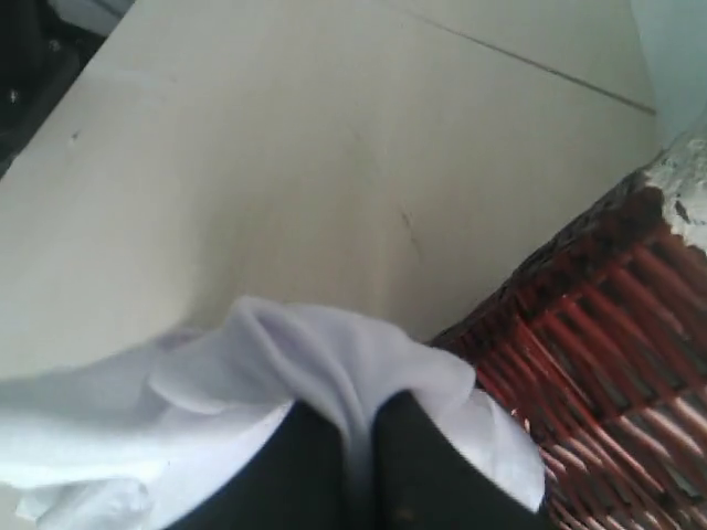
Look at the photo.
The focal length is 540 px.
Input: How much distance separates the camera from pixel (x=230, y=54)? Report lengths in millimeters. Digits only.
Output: 590
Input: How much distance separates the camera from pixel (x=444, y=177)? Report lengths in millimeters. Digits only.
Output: 579
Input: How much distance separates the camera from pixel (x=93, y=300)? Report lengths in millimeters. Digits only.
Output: 412
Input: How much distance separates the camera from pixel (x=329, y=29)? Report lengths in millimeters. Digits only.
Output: 658
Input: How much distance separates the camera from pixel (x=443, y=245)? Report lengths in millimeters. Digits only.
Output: 530
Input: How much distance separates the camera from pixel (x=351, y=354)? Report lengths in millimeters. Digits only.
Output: 109
